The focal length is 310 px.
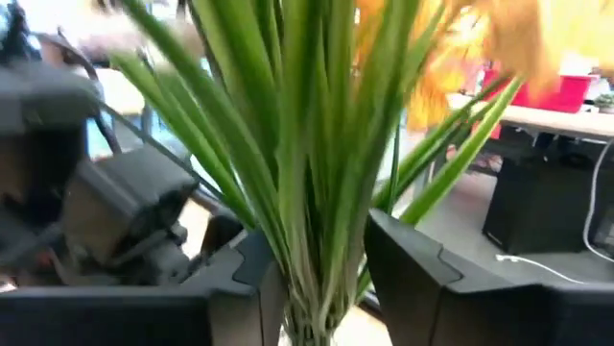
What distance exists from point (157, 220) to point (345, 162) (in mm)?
120

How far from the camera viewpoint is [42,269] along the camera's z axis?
157 millimetres

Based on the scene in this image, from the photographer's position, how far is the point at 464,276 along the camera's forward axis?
0.201 ft

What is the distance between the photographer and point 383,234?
0.283 ft

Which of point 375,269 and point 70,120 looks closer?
point 375,269

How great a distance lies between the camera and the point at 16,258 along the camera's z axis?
0.155 meters

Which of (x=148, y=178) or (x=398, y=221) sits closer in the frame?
(x=398, y=221)

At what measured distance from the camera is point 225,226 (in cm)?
20.7

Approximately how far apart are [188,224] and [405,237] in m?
0.436

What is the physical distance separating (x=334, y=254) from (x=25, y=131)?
15.6cm

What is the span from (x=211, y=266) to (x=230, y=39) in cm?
4.8

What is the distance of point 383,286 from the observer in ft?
0.291

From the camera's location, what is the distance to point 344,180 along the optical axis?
8.0cm

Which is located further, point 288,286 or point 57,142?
point 57,142

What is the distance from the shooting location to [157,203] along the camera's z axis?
0.144 metres

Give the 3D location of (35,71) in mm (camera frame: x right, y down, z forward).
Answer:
(-142, -52, 162)

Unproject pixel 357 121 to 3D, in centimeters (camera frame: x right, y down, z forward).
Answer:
(1.3, -1.2, 7.6)

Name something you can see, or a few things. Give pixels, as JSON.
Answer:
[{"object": "green stems", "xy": [307, 193]}]
